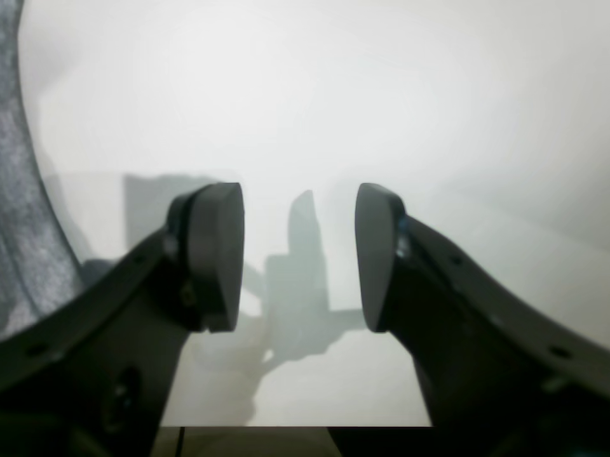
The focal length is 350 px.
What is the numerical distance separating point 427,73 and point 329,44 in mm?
46

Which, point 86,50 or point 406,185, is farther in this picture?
point 406,185

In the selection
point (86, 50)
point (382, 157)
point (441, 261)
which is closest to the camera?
point (441, 261)

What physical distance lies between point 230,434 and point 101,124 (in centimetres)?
16.4

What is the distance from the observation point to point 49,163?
0.400 feet

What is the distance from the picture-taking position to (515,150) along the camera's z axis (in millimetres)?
174

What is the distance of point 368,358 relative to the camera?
0.197 meters

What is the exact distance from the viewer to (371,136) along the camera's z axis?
0.492 ft

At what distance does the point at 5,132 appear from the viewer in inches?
4.51

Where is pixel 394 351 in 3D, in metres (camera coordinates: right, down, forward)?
(0.053, 0.072, 0.201)

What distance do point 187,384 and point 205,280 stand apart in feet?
0.378

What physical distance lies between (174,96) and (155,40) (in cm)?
1.8

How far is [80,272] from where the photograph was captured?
0.447ft

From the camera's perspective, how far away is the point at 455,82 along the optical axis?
0.498 ft

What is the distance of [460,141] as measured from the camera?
16.3 cm

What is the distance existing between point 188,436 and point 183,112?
6.29 inches

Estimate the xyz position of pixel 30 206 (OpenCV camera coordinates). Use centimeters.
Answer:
(-9.4, -0.8, 12.2)

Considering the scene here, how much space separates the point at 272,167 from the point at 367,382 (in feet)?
0.458

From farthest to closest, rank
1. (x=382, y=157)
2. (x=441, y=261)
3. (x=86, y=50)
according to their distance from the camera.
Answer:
(x=382, y=157) → (x=86, y=50) → (x=441, y=261)

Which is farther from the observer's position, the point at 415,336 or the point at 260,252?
the point at 260,252

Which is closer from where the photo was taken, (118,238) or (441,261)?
(441,261)

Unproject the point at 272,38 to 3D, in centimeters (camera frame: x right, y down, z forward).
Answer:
(-1.1, -6.9, 12.6)

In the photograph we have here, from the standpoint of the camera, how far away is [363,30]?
0.133 metres
